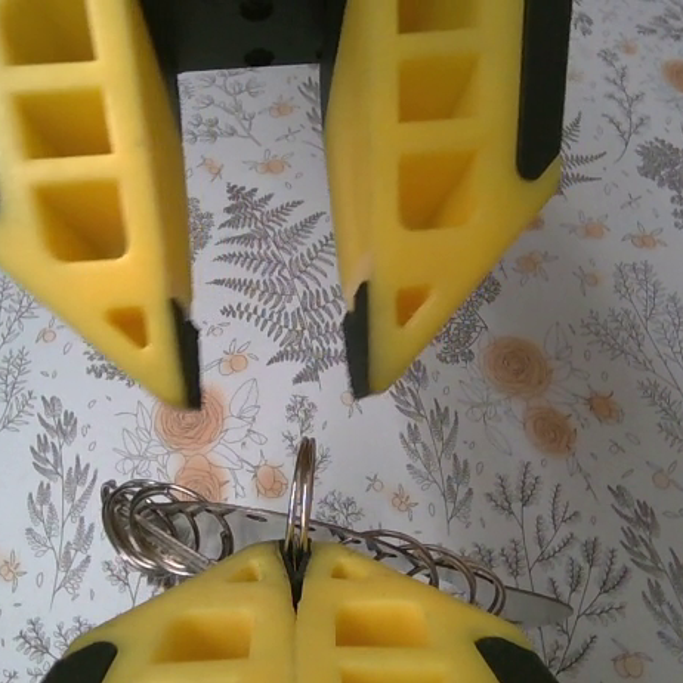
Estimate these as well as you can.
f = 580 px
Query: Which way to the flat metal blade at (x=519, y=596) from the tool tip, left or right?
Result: right
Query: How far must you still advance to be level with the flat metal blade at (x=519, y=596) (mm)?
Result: 138
